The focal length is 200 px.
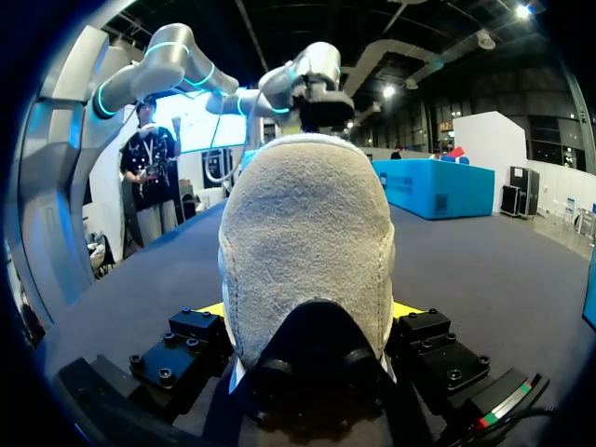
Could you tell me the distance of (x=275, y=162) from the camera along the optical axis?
6.0 cm

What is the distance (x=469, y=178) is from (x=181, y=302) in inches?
24.57

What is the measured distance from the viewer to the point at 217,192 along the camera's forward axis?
384.4 cm

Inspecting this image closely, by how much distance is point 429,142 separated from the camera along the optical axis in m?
5.18

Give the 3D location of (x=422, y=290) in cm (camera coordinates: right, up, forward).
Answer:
(11.1, -6.1, 16.7)

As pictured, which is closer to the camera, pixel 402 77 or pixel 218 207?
pixel 218 207

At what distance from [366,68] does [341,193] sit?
21.560ft

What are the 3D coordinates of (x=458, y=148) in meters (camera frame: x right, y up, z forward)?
(2.780, 1.517, 2.687)

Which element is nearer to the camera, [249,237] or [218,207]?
[249,237]

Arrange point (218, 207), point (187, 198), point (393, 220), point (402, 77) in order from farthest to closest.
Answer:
point (402, 77)
point (187, 198)
point (218, 207)
point (393, 220)

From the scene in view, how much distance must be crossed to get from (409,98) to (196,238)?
7.89m

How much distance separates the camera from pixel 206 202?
384.5cm

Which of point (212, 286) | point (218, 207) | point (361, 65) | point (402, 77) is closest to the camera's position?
point (212, 286)

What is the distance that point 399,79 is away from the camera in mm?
4661

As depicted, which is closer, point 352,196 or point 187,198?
point 352,196

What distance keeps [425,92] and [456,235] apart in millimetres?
7268

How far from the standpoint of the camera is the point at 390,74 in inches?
178.39

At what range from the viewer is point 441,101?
4.20m

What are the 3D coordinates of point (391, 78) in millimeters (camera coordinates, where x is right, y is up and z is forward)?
(2704, 5050, 4730)

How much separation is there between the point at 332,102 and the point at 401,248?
253mm

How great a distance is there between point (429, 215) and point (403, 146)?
7.23 metres

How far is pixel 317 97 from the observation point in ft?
0.86

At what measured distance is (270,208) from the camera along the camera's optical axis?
0.06 metres
